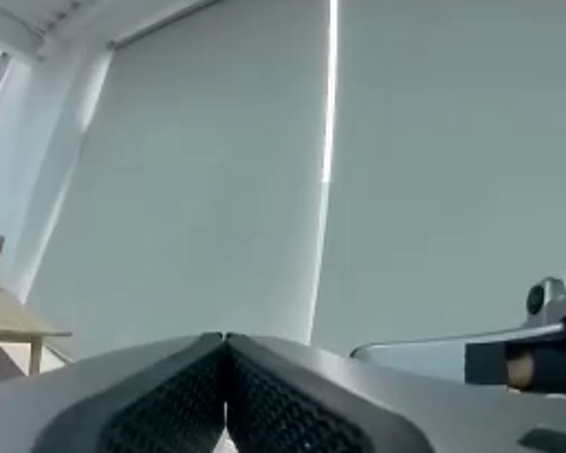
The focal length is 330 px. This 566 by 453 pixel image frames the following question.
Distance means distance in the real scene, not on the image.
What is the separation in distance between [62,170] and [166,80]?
92.0 centimetres

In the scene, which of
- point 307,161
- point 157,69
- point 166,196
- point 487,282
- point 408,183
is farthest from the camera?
point 157,69

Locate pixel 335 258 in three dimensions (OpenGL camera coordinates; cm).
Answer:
(15.8, -9.7, -102.0)

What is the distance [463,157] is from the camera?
0.904 metres

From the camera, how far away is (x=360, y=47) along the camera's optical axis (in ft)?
3.614

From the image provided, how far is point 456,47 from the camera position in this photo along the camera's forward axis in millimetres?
948

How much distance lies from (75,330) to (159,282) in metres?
0.648

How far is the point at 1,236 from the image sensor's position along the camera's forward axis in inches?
70.27

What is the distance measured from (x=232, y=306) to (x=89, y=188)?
117.4 centimetres

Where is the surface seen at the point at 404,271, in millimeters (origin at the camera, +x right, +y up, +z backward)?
(334, -128, -931)

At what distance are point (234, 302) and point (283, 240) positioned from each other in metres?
0.274

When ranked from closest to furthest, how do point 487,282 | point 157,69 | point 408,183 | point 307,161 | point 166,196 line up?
point 487,282 < point 408,183 < point 307,161 < point 166,196 < point 157,69

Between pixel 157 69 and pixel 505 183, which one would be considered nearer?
pixel 505 183

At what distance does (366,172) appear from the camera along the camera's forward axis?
102.3cm

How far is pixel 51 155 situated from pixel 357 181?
5.948ft

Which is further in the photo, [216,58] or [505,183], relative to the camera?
[216,58]

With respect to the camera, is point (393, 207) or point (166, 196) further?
point (166, 196)

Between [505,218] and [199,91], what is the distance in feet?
4.276

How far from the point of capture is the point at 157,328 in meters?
1.267

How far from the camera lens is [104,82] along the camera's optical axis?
1.907 meters

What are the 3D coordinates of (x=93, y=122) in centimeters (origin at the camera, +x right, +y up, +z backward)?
(-120.3, 64.9, -183.5)

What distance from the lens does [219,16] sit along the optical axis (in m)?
1.494

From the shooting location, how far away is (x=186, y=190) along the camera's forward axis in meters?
1.341
